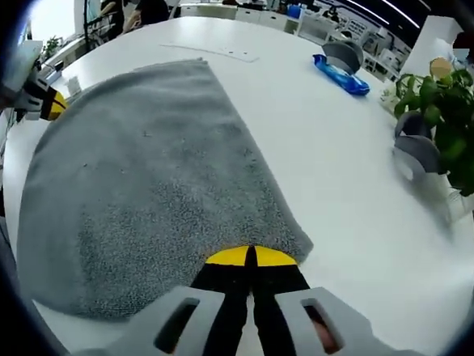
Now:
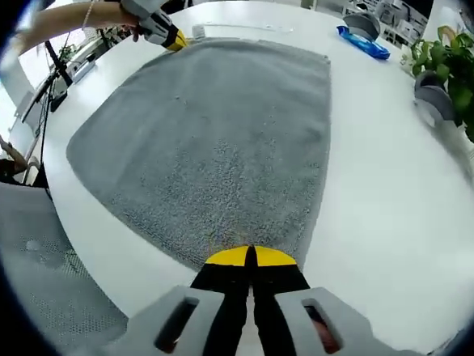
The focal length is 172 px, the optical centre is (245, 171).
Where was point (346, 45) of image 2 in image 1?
[320, 78]
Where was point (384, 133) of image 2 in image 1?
[348, 213]
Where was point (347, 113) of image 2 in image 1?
[297, 191]
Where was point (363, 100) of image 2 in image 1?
[327, 163]
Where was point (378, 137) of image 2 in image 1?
[337, 223]
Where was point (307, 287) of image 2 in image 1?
on the gripper
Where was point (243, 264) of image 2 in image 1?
on the gripper
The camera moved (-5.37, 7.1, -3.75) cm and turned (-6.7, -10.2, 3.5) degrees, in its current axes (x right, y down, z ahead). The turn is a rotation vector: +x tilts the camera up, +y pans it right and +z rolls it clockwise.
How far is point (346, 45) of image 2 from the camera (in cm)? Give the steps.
Same point in image 1: (320, 78)
Lens distortion: too large to triangulate
Depth ≈ 30.1 cm
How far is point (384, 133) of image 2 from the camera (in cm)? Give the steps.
Same point in image 1: (348, 213)
Lens distortion: too large to triangulate
Depth ≈ 16.9 cm
